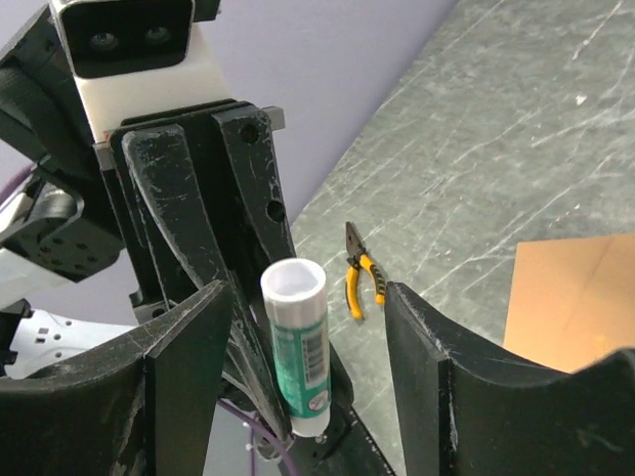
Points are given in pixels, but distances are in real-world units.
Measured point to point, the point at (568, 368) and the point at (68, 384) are 40.8 centimeters apart.
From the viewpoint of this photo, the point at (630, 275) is 37.0 centimeters away.
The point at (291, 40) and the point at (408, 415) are 66.6 centimeters apart.
